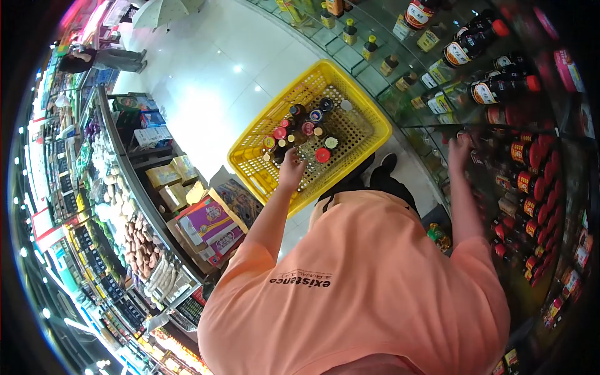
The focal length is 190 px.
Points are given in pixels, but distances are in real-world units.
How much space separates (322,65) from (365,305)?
0.725 metres

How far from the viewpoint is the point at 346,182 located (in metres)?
0.965

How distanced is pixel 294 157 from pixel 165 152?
206.8 cm

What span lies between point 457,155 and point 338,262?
18.09 inches

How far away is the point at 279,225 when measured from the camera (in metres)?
0.527

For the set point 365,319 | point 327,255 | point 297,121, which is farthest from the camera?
point 297,121

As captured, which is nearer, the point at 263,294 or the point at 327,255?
the point at 263,294

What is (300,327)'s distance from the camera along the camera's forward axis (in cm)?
18.5

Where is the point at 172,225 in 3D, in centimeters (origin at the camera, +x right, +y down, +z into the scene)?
(-102.4, 26.5, 118.6)

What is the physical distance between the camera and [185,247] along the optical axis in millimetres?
1131

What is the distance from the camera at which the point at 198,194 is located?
139.2 cm

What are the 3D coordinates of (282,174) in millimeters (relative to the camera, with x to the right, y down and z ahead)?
(-79, -52, 617)

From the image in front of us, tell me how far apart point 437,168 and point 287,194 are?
118.5cm

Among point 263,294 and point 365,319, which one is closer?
point 365,319

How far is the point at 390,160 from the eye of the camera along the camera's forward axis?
1.396 metres

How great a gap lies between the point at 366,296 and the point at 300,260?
0.388 ft

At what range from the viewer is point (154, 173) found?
1350mm

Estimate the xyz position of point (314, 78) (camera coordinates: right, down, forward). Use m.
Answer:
(0.029, -0.442, 0.663)

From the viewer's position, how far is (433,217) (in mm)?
1331

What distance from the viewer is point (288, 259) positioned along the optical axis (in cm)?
30.5

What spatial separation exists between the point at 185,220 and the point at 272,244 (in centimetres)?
99.4

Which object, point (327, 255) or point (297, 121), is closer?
point (327, 255)

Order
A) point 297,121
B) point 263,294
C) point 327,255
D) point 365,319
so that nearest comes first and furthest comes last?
point 365,319 < point 263,294 < point 327,255 < point 297,121
